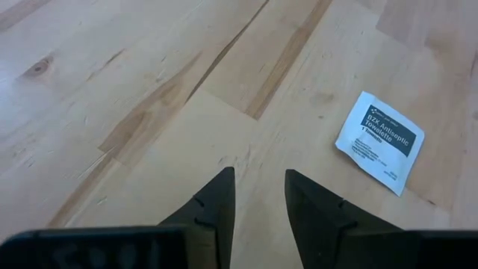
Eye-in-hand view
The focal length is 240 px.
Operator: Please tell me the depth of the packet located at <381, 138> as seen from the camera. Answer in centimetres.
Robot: 15.9 cm
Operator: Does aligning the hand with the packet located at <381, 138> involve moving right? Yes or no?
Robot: yes
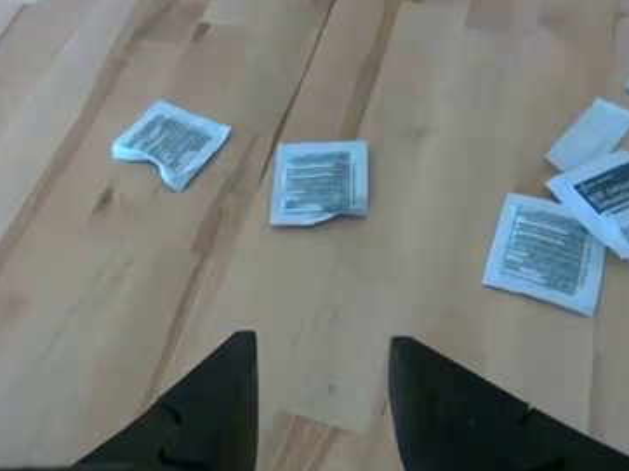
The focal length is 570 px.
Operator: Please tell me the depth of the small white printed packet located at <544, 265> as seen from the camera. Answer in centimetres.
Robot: 26.7 cm
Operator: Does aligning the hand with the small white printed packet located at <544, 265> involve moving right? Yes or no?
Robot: yes
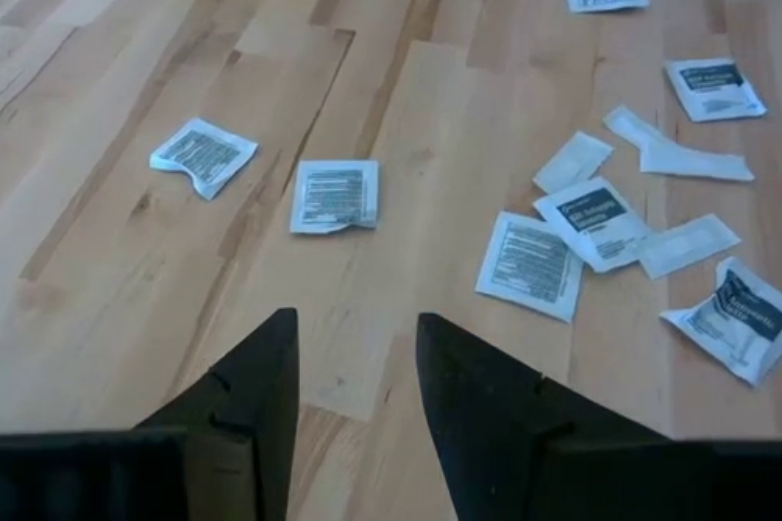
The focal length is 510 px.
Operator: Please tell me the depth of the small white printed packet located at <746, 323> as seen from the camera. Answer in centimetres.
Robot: 25.0 cm
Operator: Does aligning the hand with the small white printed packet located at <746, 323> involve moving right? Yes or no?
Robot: yes
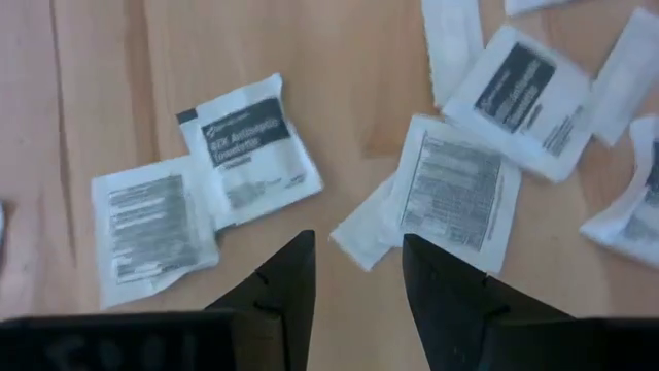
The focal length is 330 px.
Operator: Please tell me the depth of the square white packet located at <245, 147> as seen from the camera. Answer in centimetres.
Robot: 14.4 cm
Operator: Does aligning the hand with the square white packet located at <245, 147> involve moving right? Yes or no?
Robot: no
